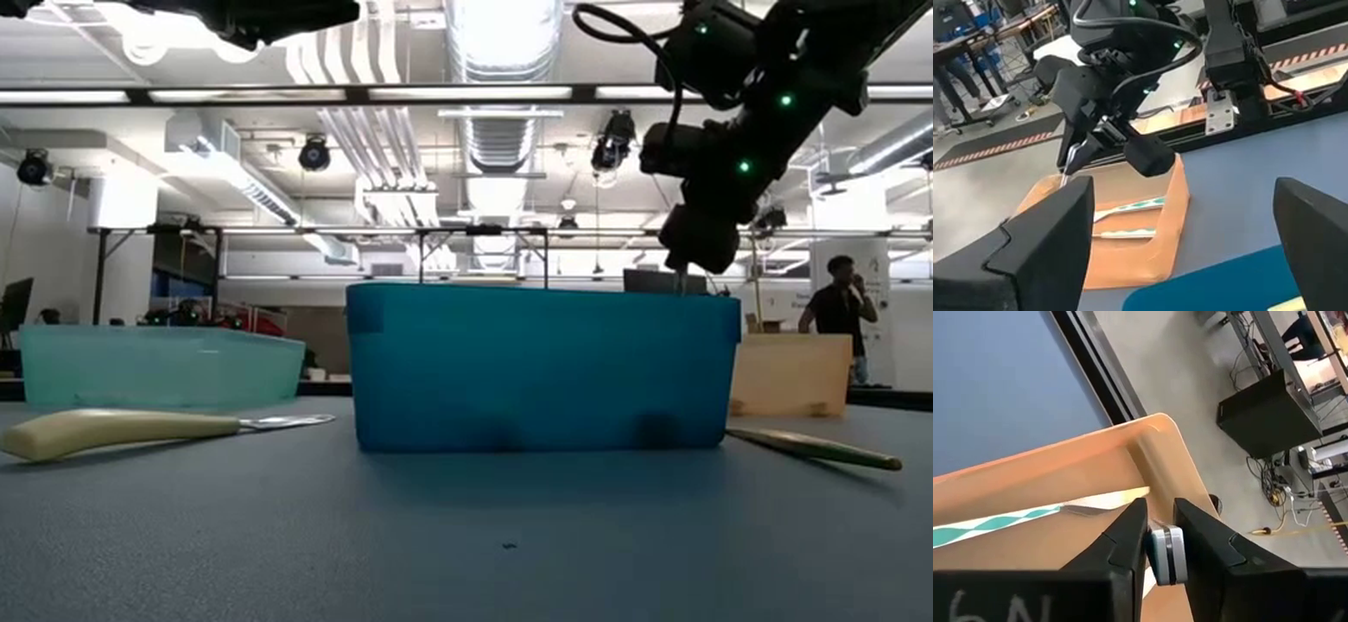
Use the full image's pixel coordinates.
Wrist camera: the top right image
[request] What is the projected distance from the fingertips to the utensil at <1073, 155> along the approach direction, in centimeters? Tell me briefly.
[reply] About 31.7 cm, forward only.
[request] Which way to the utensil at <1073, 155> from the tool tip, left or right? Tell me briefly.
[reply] From what I can see, left.
